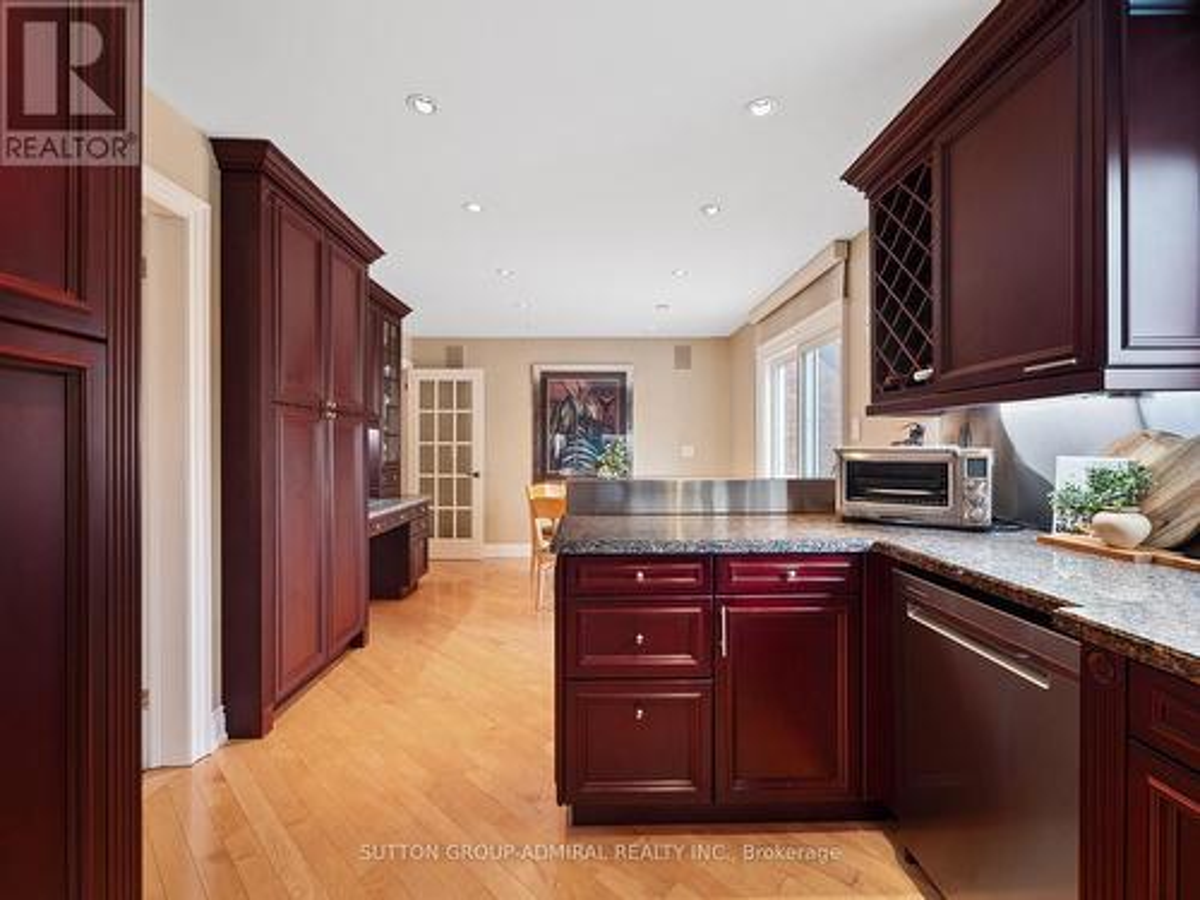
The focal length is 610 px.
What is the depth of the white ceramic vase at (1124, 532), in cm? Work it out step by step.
Endpoints: (1090, 529), (1151, 529)
Real size ≈ 16.3 cm
Size in pixels = 1151 - 1090 = 61 px
Depth = focal length × real size / size in pixels = 610 × 16.3 / 61 = 163.0 cm
